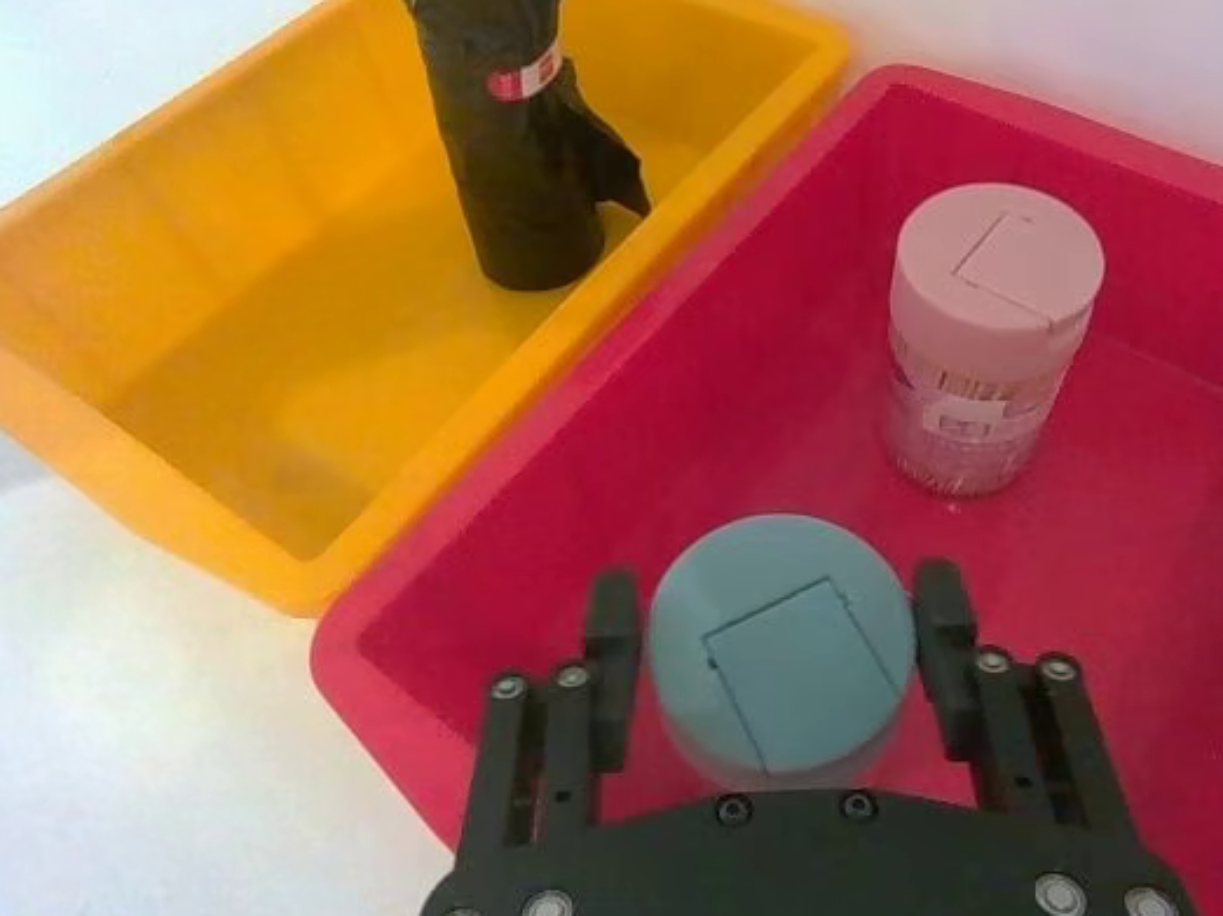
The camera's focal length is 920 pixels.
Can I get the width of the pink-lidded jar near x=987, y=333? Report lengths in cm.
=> 4.8
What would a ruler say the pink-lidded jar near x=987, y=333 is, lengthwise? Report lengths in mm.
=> 89
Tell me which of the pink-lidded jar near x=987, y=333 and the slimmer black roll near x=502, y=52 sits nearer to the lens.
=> pink-lidded jar
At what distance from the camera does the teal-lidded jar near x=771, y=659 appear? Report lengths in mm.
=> 161
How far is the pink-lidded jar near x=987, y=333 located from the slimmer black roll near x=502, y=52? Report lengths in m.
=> 0.152
